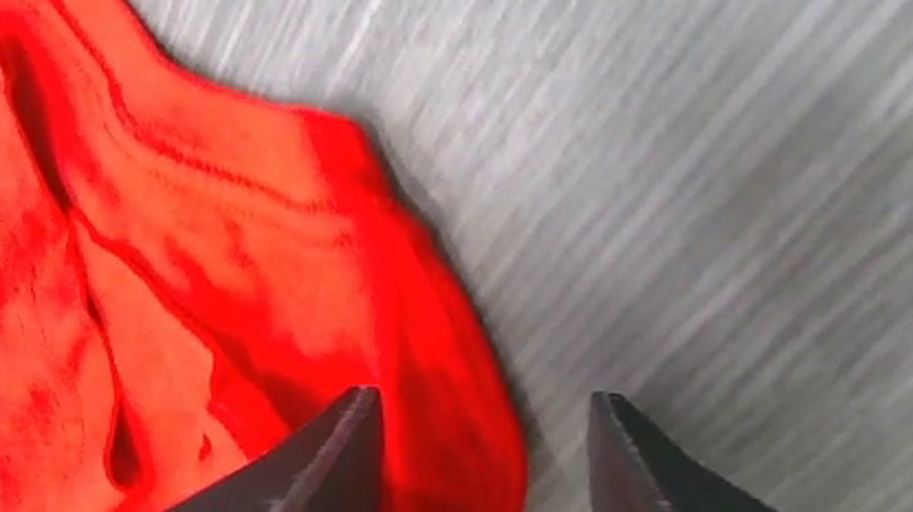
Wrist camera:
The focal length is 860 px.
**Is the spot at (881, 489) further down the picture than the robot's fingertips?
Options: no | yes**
yes

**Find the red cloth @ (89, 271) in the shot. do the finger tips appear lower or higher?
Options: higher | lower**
lower

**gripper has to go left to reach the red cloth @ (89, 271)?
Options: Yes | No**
Yes

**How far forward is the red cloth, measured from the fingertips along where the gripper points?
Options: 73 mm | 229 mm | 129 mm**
73 mm

